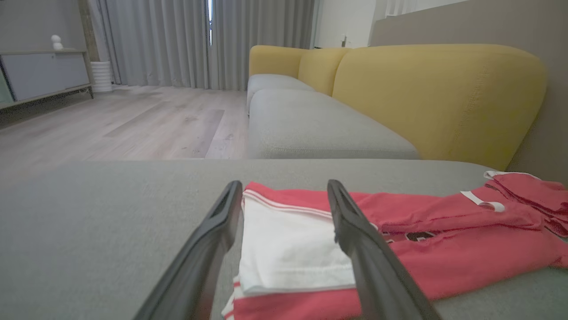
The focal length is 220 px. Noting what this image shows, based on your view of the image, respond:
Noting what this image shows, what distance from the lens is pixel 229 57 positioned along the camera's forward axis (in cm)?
321.7

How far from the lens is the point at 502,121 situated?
619 millimetres

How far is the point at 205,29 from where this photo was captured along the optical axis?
3.02 m

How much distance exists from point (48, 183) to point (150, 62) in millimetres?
3559

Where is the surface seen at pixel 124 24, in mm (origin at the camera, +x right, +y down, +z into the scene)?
(-2182, -1987, 2836)

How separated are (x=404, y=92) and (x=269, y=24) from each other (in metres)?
2.97

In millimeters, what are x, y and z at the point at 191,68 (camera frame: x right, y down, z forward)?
(-1390, -1515, 3214)

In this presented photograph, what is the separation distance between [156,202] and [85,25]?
3.31 metres

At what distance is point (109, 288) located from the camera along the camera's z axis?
0.597ft

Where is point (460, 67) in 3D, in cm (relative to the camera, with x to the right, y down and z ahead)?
(53.4, -30.9, 63.1)

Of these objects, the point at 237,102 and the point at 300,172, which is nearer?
the point at 300,172

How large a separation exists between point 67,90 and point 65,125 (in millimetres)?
678

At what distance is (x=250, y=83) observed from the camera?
210.2 centimetres

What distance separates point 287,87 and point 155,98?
174.9 centimetres

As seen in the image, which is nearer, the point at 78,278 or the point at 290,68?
the point at 78,278

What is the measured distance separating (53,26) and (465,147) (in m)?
3.50

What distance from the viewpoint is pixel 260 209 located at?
0.821 feet

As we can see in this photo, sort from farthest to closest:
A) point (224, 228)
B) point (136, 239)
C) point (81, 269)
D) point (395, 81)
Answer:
1. point (395, 81)
2. point (136, 239)
3. point (81, 269)
4. point (224, 228)

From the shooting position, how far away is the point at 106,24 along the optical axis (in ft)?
9.17

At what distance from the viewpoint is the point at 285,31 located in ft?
10.41

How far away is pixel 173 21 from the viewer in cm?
291.7

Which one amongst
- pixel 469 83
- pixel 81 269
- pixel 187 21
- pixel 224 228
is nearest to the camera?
pixel 224 228

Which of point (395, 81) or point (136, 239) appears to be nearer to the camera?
point (136, 239)
